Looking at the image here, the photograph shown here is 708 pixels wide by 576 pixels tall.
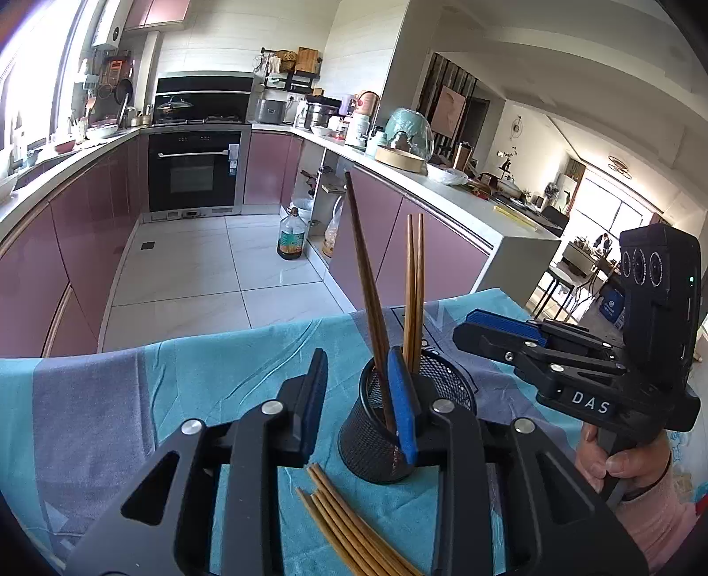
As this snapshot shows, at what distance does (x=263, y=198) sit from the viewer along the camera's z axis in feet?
6.975

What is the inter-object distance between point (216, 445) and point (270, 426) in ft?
0.061

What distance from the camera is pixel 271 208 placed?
7.237 feet

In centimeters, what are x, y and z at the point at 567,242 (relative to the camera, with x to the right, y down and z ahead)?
(382.8, -79.8, 383.2)

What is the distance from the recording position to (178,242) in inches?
62.86

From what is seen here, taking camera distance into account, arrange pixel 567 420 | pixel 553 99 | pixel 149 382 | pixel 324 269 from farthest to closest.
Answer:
pixel 553 99
pixel 324 269
pixel 567 420
pixel 149 382

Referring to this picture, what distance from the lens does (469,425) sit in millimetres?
67

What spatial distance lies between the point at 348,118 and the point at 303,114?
1.538 feet

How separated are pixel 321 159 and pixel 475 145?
10.126 feet

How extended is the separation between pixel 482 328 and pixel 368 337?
194mm

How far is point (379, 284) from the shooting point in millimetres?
1132

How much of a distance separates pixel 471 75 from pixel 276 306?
12.743 feet

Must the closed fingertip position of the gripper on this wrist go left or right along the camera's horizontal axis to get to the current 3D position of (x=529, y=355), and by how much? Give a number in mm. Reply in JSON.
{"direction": "right", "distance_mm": 105}

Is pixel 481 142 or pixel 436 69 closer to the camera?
pixel 436 69

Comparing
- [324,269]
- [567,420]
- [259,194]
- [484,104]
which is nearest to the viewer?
[567,420]

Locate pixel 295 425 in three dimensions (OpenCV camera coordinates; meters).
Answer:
(-0.019, 0.043, 0.075)

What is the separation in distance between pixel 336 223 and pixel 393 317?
1.294 meters

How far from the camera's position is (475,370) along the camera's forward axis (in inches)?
13.51

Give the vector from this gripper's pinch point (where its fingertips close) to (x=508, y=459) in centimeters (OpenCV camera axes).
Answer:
(4.3, 1.5, -7.3)

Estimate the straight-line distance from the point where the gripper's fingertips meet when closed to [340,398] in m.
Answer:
0.160

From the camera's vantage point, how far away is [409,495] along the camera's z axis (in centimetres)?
19.2

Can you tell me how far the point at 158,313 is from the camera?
1.099m

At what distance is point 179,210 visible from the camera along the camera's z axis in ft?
5.870

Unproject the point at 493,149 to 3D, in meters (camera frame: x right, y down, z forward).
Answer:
(2.196, -2.190, 3.603)

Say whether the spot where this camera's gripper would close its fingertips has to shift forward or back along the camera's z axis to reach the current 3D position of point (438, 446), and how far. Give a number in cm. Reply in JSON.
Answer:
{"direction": "back", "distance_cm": 6.6}

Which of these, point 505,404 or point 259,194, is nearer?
point 505,404

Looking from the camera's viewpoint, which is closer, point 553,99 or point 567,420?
point 567,420
